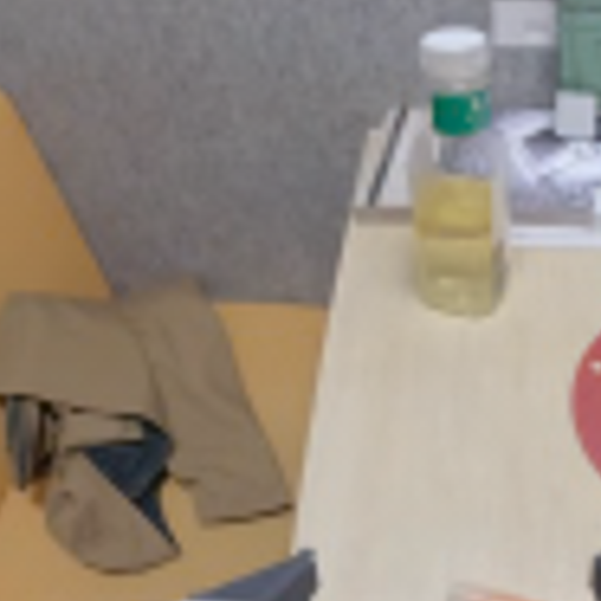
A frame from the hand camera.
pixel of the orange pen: orange pen not visible
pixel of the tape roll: no tape roll in this image
the spot at x=552, y=403 depth (centimetres): 33
measured distance the spot at x=3, y=184 to the pale worktop seen at x=410, y=507 (centimetres): 75
